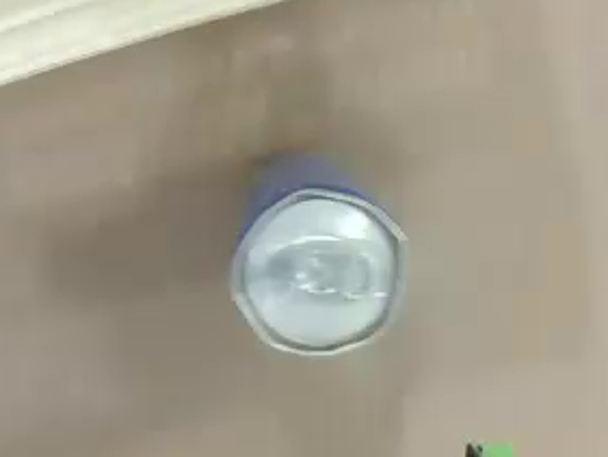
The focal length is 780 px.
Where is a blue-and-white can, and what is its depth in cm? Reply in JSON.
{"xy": [319, 263], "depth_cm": 22.8}
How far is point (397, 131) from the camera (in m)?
0.348
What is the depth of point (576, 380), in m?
0.370
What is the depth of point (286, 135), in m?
0.351
